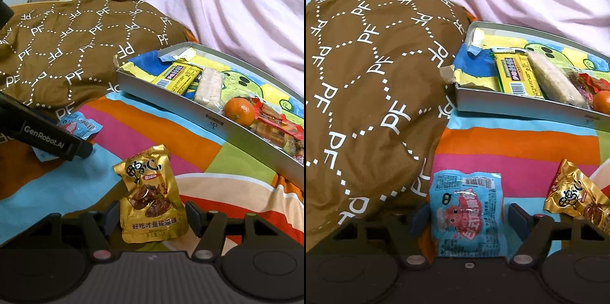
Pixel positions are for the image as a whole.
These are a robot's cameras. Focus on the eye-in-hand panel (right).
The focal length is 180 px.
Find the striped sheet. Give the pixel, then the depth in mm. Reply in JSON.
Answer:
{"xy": [516, 143], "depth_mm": 190}

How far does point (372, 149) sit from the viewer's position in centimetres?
14.9

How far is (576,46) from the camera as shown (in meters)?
0.31

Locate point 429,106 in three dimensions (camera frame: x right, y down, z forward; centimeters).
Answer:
(-3.2, -5.0, 19.4)

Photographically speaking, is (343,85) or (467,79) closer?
(343,85)

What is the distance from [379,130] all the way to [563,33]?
0.44 meters

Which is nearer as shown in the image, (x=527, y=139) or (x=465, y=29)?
(x=527, y=139)

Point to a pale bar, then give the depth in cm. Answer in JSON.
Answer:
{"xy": [553, 80], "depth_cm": 20.3}

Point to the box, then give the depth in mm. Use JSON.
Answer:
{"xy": [516, 109], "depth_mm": 198}

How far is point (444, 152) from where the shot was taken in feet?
0.61

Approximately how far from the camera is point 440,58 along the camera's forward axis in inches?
7.93

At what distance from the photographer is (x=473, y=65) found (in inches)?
9.79

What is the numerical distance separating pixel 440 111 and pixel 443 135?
3.3 centimetres

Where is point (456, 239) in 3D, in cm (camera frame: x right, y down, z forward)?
(-0.2, 6.5, 12.6)

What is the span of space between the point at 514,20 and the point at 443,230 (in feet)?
1.44

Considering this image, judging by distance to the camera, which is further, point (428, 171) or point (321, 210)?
point (428, 171)

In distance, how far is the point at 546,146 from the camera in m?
0.19

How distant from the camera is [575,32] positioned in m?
0.31

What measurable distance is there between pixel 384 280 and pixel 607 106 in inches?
9.98

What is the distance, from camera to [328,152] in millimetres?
136

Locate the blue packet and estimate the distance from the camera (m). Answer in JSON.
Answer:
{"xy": [468, 212], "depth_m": 0.138}

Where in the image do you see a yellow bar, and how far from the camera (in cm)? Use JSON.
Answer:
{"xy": [516, 75], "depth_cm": 21.4}
